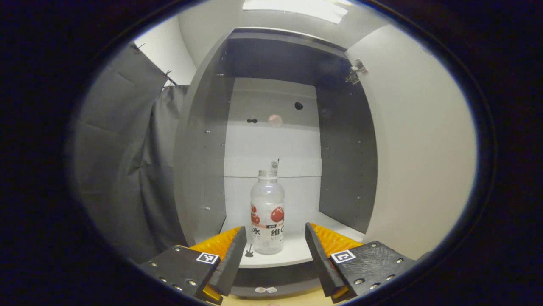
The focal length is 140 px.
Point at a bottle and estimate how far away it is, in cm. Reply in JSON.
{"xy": [267, 212], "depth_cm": 23.7}
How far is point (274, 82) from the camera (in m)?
0.560
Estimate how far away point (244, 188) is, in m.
0.488
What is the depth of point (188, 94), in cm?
17.3
